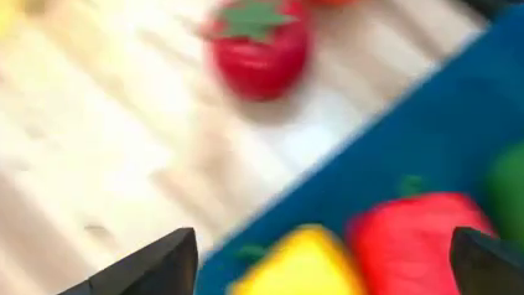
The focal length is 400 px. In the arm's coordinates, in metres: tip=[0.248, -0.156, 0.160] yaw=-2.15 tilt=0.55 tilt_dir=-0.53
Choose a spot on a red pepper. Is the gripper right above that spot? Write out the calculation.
Red pepper: at (399, 233)
Where the gripper would land: (314, 251)
Error right in the picture ≈ 0.044 m
Error up in the picture ≈ 0.010 m
Picture right, in the arm's axes = (cos(yaw), sin(yaw)) = (cos(-2.15), sin(-2.15)) = (-0.547, -0.837)
Picture up, in the arm's axes = (-sin(yaw), cos(yaw)) = (0.837, -0.547)
Move = error right × picture right + error up × picture up = 0.044 × (-0.547, -0.837) + 0.010 × (0.837, -0.547) = (-0.016, -0.042) m
New position = tip + move = (0.248, -0.156) + (-0.016, -0.042) = (0.232, -0.198) m
Distance to move = √((-0.016)² + (-0.042)²) = 0.045 m
Lined up (within 0.02 m)? 0.045 ≥ 0.02, so no
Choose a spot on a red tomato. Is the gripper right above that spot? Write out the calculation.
Red tomato: at (262, 31)
Where the gripper would land: (314, 251)
Error right in the picture ≈ -0.029 m
Error up in the picture ≈ 0.121 m
Picture right, in the arm's axes = (cos(yaw), sin(yaw)) = (cos(-2.15), sin(-2.15)) = (-0.547, -0.837)
Picture up, in the arm's axes = (-sin(yaw), cos(yaw)) = (0.837, -0.547)
Move = error right × picture right + error up × picture up = -0.029 × (-0.547, -0.837) + 0.121 × (0.837, -0.547) = (0.117, -0.042) m
New position = tip + move = (0.248, -0.156) + (0.117, -0.042) = (0.365, -0.198) m
Distance to move = √(0.117² + (-0.042)²) = 0.124 m
Lined up (within 0.02 m)? 0.124 ≥ 0.02, so no
